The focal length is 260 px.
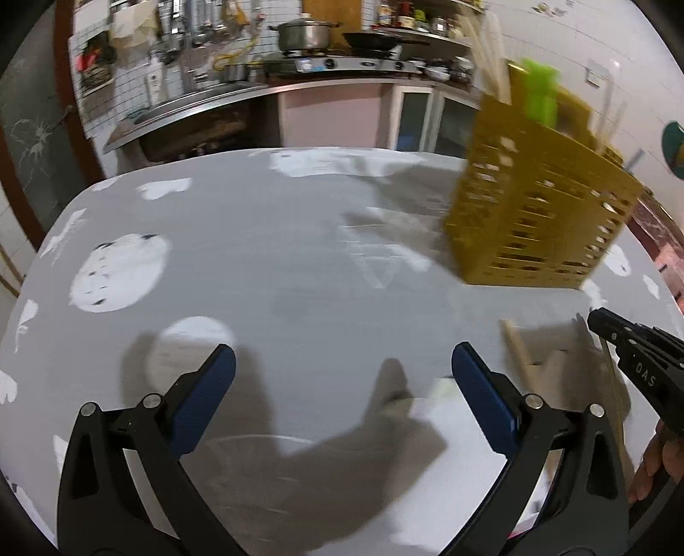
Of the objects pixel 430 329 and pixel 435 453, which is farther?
pixel 430 329

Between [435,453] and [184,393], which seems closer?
[184,393]

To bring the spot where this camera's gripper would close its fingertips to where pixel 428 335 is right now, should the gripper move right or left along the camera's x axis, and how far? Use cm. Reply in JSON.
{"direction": "right", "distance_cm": 5.4}

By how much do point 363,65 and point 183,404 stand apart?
1263 mm

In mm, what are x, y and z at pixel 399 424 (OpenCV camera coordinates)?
(30, 80, 120)

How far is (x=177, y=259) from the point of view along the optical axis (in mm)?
184

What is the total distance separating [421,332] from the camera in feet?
0.515

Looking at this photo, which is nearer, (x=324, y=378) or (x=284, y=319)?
(x=324, y=378)

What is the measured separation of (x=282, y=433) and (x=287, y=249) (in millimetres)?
129

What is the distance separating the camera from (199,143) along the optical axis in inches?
29.38

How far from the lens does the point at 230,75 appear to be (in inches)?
35.50

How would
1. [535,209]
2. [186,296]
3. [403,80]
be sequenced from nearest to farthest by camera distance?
[535,209], [186,296], [403,80]

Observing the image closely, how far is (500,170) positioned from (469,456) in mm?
169

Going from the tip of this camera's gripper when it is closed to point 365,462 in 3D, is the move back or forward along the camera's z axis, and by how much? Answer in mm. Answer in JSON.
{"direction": "back", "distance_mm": 24}

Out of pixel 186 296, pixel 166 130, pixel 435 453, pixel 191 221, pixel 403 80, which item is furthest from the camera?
pixel 403 80

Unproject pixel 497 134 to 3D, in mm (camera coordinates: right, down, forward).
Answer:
(101, -89, 133)

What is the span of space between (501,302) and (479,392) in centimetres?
11.6

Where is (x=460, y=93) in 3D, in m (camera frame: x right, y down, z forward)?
(0.612, -0.922, 1.033)

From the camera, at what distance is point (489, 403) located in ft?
0.241

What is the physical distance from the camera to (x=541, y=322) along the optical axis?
0.528 ft

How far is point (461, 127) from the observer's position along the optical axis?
1.176m

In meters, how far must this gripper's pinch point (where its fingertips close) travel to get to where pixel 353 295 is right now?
0.047

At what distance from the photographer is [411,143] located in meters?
1.339

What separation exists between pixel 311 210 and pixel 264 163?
0.354 ft

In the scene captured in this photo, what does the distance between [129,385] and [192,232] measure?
139 millimetres

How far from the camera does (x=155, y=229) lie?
0.675 ft

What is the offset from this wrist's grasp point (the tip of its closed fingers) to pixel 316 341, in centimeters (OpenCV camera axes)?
(-1.5, 0.5, 2.0)
